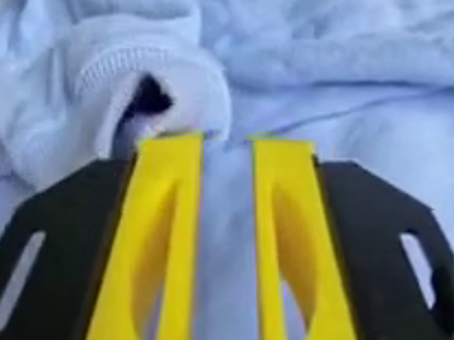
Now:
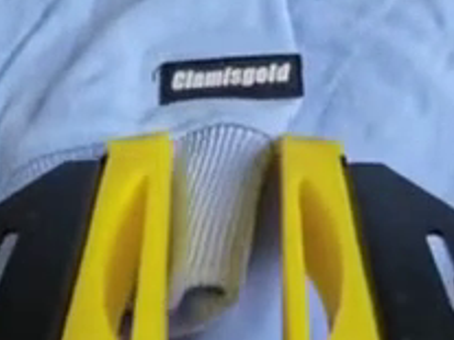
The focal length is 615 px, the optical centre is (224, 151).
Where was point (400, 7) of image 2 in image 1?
out of view
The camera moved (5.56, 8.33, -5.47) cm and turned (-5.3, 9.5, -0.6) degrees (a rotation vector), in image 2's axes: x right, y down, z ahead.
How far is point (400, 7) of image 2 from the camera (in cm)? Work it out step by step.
Match in image 1: out of view, so can't triangulate
Depth by eye ≈ 22.8 cm
